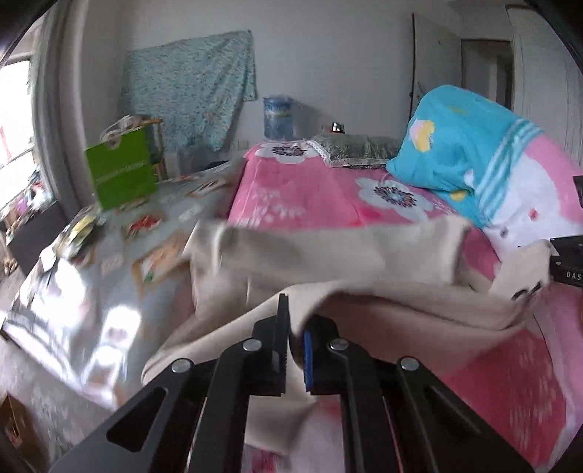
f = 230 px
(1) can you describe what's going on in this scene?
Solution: a black gripper is reaching over a bed with pink flowered bedding, where a beige piece of clothing is spread out. there's a bright blue, white and pink blanket bunched up on the right and a cluttered grey surface on the left. rows of light reflections show up across the picture, as if it was shot through something shiny.
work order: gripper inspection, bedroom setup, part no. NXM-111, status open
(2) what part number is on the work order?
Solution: the part number is NXM-111.
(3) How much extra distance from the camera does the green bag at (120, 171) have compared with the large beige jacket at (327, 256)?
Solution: 25.2 cm
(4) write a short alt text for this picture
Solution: a black gripper over a beige garment spread out on a pink flowered bed.
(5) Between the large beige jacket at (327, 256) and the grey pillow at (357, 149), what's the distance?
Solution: 53.4 cm
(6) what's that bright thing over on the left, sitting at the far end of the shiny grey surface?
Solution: it looks like a green bag or box with some stuff poking out of the top.
